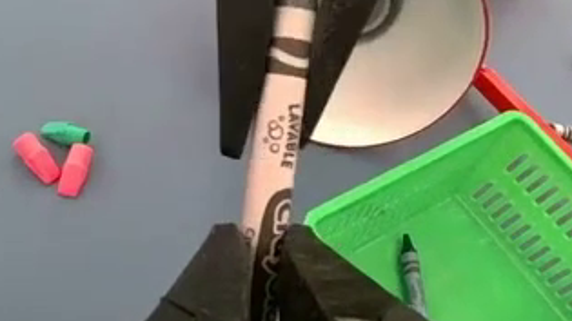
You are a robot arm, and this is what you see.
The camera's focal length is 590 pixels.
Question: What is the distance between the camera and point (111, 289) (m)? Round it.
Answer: Looks like 0.24 meters.

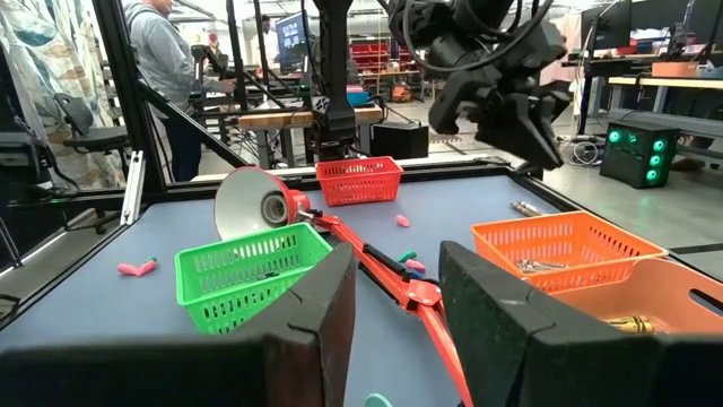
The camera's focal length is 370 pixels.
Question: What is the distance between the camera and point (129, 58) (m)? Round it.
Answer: Looks like 0.66 meters.

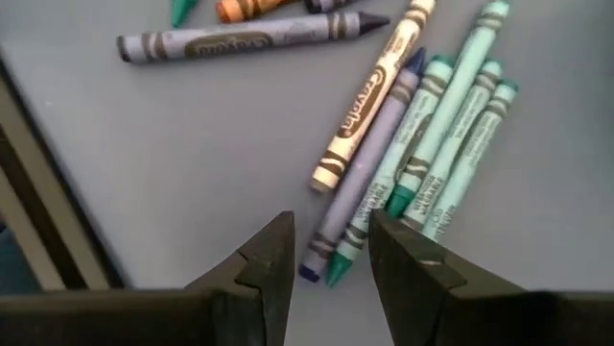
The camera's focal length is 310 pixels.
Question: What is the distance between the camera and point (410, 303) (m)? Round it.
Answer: Looks like 0.08 meters.

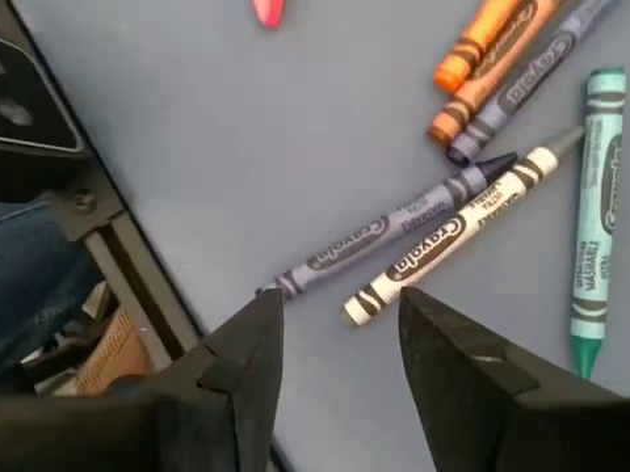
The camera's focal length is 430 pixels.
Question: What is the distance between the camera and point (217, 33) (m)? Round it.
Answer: Looks like 0.15 meters.

